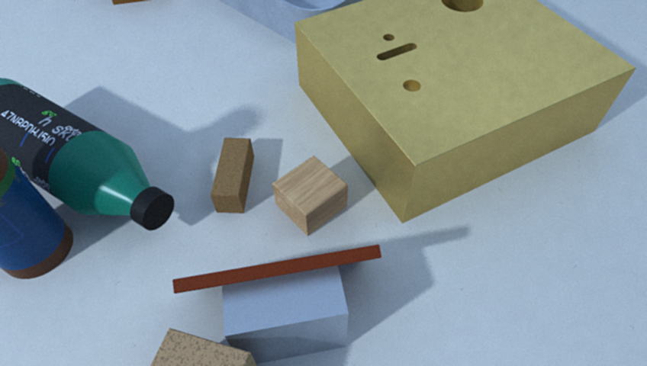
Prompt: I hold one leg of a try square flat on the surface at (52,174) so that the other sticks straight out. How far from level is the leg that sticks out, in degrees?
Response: 39°.

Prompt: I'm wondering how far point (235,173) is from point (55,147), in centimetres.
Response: 13.1 cm.

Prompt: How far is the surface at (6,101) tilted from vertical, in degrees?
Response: 87°.

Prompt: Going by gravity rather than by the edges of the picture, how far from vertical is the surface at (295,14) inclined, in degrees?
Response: 0°.

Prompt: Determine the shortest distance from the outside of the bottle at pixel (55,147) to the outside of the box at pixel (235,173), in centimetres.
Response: 2.7 cm.

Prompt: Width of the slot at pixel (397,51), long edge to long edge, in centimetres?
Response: 0.9 cm.

